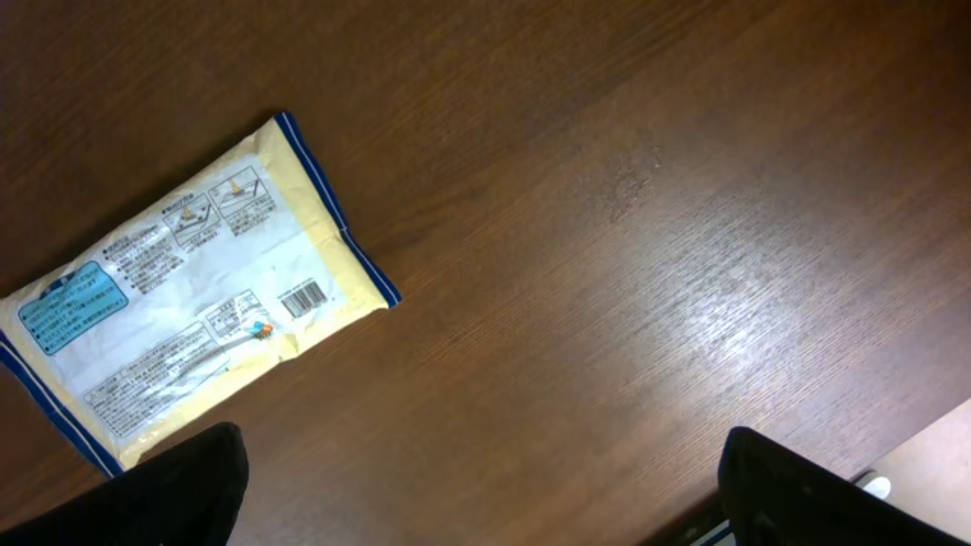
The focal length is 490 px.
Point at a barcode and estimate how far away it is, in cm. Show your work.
Position in the image: (305, 298)
Edge pixels: (287, 309), (319, 289)
Span in the image = √((319 − 287)² + (309 − 289)²) = 38 px
Real span ≈ 2.4 cm
Depth = focal length × real span / span in the image = 490 × 2.4 / 38 = 30.9 cm
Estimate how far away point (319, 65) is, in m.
0.310
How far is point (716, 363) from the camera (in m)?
0.375
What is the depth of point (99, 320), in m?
0.298
